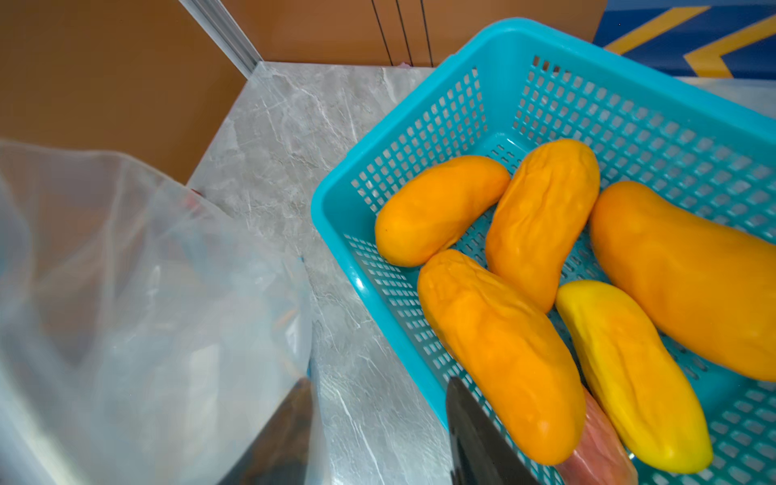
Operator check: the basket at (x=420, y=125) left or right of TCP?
right

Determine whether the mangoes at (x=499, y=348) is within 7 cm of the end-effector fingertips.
no

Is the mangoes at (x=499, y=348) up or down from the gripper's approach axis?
down

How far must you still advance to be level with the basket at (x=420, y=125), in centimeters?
23

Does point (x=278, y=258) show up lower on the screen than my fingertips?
no

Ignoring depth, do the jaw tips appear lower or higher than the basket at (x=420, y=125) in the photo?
lower

